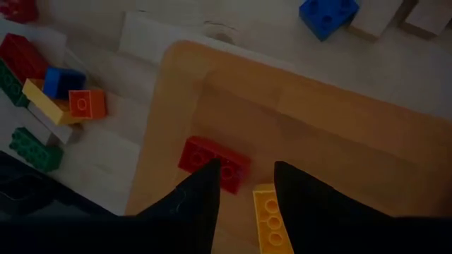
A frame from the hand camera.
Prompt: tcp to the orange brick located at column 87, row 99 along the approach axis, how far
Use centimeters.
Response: 15.4 centimeters forward.

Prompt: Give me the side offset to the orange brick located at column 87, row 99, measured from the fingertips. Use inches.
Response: It's 6.7 inches to the left.

